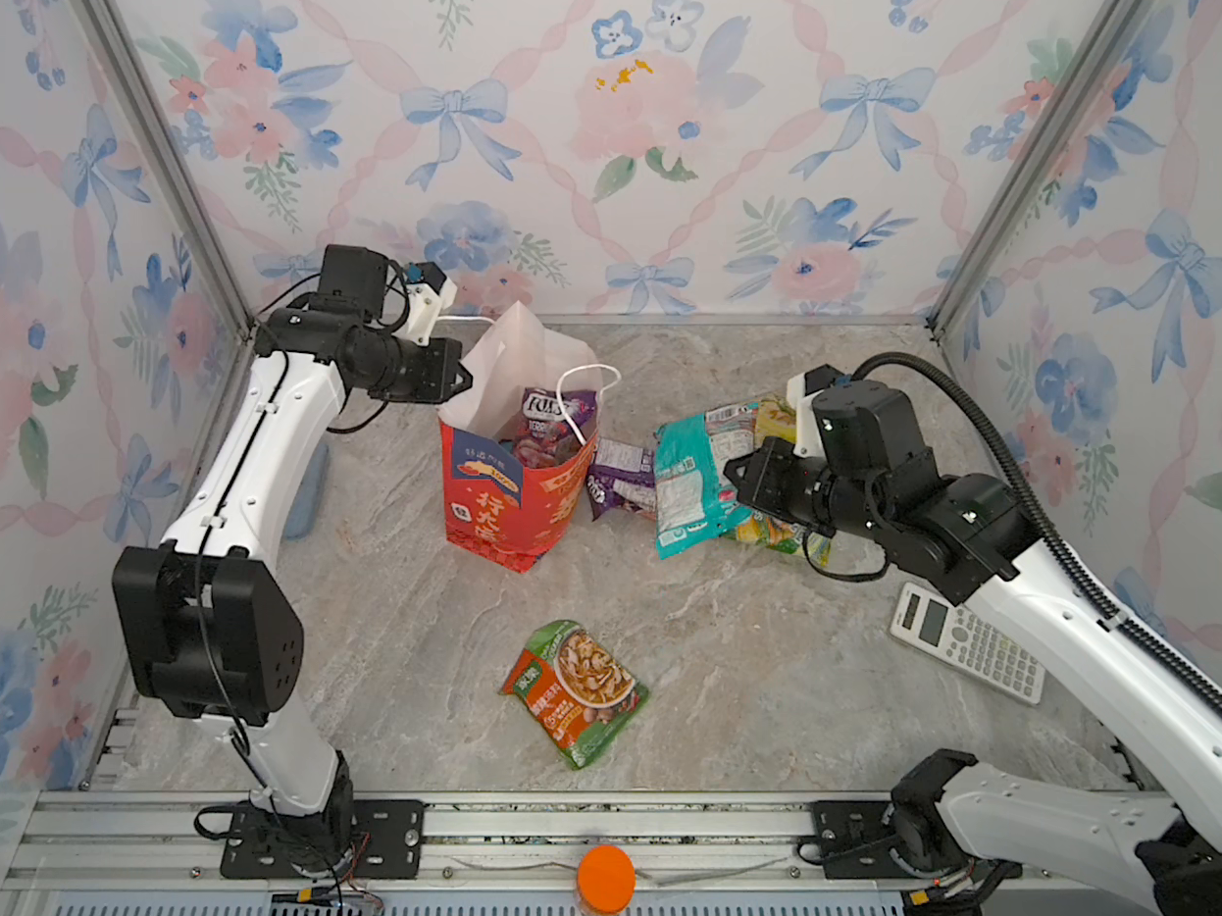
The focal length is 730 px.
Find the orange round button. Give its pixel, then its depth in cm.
(606, 874), 65.9 cm
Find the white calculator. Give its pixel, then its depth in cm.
(907, 620), 89.2 cm
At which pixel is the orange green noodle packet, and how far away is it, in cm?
(584, 697), 83.9 cm
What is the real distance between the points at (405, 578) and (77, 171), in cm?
62.1
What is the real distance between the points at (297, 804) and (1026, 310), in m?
1.10
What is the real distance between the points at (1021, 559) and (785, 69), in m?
0.70
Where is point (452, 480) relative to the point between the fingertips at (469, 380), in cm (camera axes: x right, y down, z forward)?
-1.8, 11.4, -0.7
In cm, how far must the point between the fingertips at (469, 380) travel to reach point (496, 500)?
14.2
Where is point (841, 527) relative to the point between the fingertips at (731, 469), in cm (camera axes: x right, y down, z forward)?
5.3, 3.2, -15.3
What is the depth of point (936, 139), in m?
1.02
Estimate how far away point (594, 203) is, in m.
1.10
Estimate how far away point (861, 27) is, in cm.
90.8
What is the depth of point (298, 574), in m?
0.94
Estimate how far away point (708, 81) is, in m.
0.96
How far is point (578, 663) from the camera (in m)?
0.87
